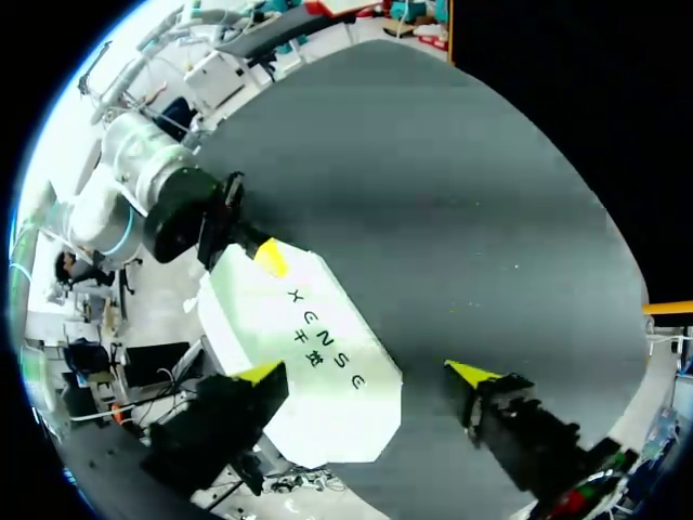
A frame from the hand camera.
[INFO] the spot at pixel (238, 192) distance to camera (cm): 21
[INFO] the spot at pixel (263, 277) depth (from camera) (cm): 22
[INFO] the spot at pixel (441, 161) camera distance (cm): 31
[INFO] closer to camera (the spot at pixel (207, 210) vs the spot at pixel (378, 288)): spot at pixel (207, 210)
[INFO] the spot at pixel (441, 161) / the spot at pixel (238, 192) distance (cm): 29
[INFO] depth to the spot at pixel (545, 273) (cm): 26
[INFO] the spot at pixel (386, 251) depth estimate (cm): 31
